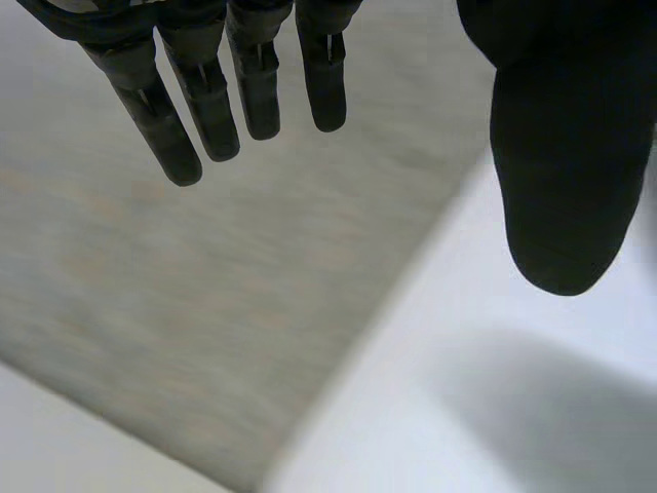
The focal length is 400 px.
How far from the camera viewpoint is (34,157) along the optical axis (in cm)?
56.3

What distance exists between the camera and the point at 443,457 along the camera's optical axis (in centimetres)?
32.3

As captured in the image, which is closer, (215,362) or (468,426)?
(468,426)

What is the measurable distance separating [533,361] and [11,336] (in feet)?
2.208

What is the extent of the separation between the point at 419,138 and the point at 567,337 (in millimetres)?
433

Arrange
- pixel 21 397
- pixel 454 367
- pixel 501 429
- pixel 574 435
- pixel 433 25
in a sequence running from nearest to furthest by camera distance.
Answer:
pixel 574 435
pixel 501 429
pixel 454 367
pixel 21 397
pixel 433 25

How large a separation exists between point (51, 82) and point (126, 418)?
1.644 feet

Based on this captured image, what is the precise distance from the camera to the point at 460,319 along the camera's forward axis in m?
0.424

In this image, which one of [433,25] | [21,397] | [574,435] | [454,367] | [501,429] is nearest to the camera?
[574,435]

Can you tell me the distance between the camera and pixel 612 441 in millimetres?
222

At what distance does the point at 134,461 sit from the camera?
565 mm

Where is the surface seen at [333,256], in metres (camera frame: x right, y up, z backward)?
(0.006, -0.010, -0.639)

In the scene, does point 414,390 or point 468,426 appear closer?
point 468,426

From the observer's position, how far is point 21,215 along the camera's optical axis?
0.567 metres

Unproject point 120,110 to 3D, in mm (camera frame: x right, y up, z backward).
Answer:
(-300, 201, -575)

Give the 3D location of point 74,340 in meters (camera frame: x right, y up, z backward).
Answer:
(-0.377, -0.134, -0.590)

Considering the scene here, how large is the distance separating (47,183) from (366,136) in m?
0.472

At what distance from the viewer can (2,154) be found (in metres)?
0.557

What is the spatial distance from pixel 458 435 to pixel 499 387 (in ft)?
0.169

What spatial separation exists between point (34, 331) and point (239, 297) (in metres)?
0.297

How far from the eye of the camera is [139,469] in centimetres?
55.5

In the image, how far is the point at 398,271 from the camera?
0.658m

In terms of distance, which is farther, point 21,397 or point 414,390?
point 21,397
